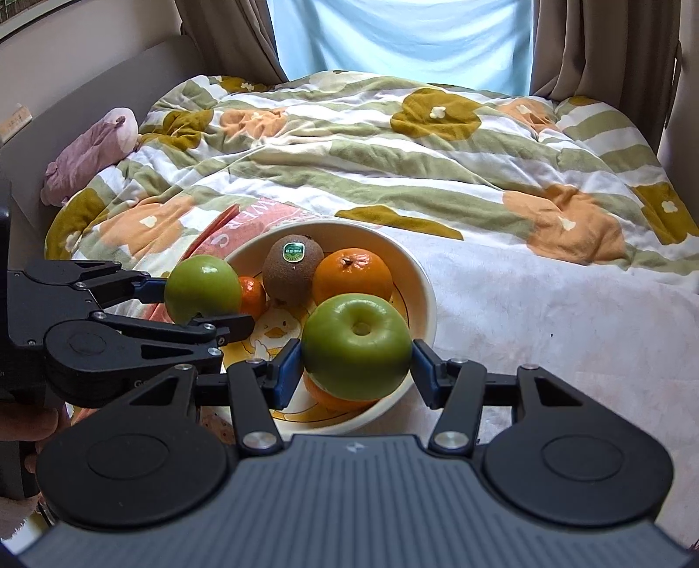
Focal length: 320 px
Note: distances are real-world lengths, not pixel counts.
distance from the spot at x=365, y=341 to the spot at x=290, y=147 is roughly 782 millimeters
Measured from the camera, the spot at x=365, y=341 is 128 millimeters away.
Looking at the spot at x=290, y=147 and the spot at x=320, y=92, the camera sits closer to the spot at x=290, y=147.
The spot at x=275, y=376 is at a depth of 105 millimeters.
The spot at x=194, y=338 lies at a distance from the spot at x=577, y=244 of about 628 millimeters.
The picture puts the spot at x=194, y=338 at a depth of 150 millimeters.
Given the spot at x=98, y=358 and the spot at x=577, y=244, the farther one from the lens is the spot at x=577, y=244.
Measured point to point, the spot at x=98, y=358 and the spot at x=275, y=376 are 77 millimeters apart.
